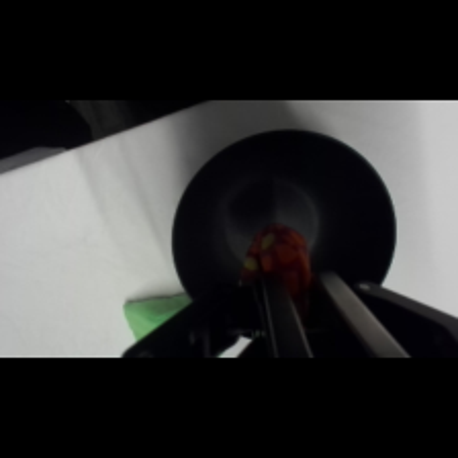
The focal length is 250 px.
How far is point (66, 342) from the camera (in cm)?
28.9
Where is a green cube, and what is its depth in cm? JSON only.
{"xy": [154, 311], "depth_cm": 25.0}
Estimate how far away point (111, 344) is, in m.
0.29
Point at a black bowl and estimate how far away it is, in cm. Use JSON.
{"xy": [219, 219], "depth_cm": 24.7}
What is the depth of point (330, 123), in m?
0.23
